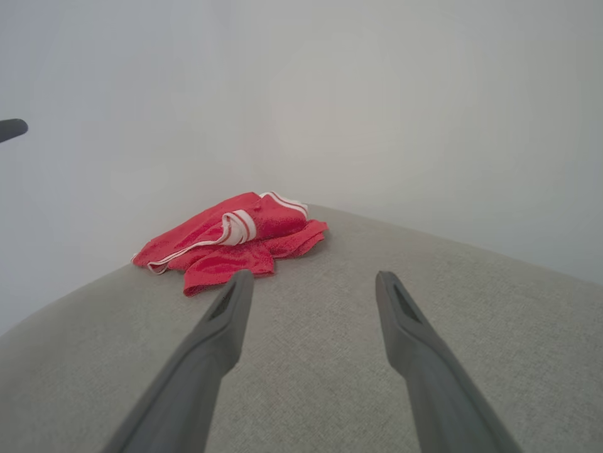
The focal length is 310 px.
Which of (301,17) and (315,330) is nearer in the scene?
(315,330)

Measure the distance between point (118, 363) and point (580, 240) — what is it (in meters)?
0.55

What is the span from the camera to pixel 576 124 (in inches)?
13.77

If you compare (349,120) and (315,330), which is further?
(349,120)

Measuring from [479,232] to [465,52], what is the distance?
0.885ft

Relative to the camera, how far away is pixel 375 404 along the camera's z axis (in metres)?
0.20

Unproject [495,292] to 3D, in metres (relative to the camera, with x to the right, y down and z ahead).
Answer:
(0.178, 0.060, 0.279)

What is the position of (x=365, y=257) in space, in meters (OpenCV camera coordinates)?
(0.073, 0.036, 0.357)

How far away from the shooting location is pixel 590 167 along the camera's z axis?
1.169 ft

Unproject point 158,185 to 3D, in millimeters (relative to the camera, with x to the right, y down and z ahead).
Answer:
(-399, -113, 881)

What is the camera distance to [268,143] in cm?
85.4

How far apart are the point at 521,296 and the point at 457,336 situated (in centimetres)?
8.7

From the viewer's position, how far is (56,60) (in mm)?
679

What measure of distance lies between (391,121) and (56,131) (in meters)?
0.75

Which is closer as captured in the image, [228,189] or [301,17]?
[301,17]

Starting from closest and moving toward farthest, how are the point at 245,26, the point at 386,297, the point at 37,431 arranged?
the point at 386,297, the point at 37,431, the point at 245,26

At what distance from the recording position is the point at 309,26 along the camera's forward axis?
58.3cm

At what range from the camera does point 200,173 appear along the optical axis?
930 mm

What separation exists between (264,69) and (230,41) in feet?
0.48

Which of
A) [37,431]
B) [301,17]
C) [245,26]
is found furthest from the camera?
[245,26]

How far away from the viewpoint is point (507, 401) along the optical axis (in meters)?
0.19

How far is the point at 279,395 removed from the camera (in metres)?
0.22

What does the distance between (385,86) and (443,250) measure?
0.31m
